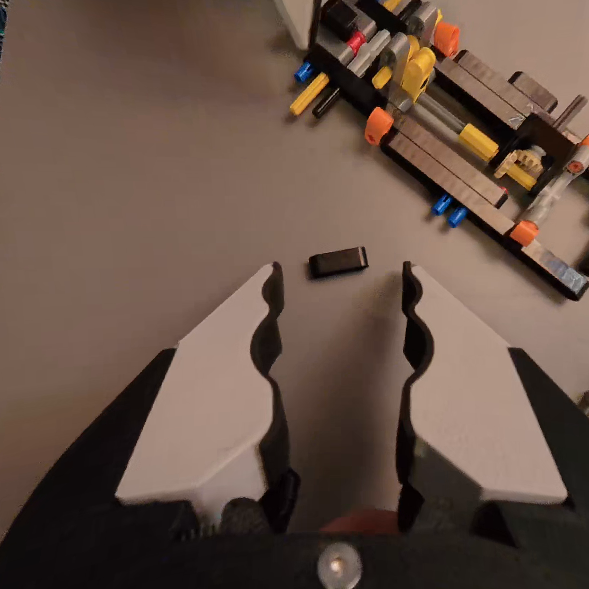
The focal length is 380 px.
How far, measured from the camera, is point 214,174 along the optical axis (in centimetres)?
16.7

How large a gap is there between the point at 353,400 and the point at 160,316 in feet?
0.272

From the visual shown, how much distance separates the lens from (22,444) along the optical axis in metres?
0.154

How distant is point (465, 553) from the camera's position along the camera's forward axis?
47mm

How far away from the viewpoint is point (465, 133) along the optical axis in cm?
15.3

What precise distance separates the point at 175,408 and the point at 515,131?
16.4cm

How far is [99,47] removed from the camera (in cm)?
17.9

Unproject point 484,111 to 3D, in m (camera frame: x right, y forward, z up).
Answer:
(0.082, 0.156, 0.078)

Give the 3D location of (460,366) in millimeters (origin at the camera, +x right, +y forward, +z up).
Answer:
(38, 82, -17)

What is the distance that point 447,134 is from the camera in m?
0.162

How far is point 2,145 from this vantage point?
0.174 meters

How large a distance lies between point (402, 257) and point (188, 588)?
0.435 ft

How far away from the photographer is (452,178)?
5.95 inches

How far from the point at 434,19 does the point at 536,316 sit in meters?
0.129

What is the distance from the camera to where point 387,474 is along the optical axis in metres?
0.141

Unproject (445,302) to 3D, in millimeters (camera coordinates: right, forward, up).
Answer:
(44, 104, -3)

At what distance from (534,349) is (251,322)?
11.9cm

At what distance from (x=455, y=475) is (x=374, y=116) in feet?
0.447
